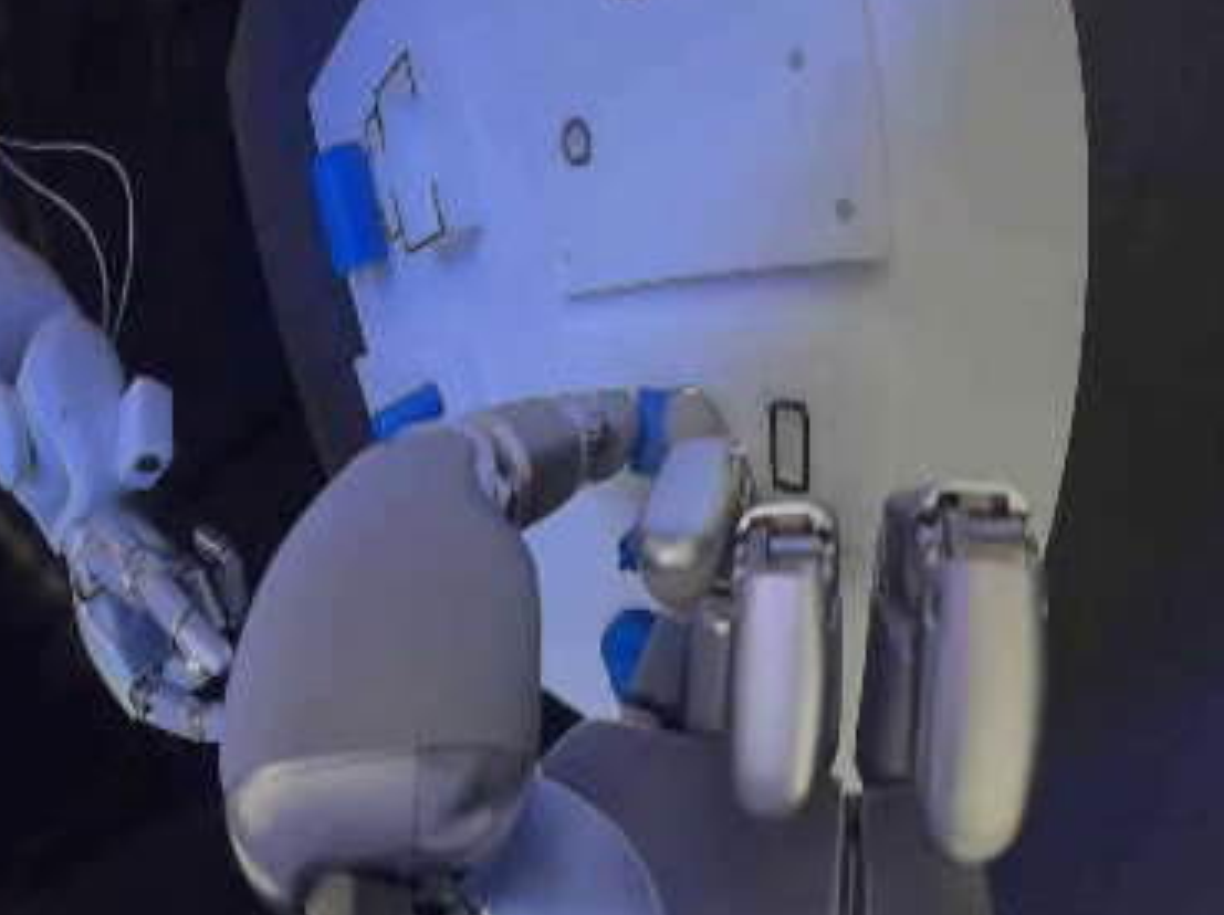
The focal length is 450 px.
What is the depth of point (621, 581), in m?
0.21
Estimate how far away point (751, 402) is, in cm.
13.2
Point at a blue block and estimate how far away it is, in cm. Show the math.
Pixel: (346, 190)
Edges: (334, 148), (361, 265)
Span in pixels = √((361 − 334)² + (265 − 148)²) = 120 px
Real span ≈ 5.5 cm
Distance from the camera = focal length × real span ÷ span in pixels = 450 × 5.5 ÷ 120 = 20.6 cm
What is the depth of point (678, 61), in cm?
10.2
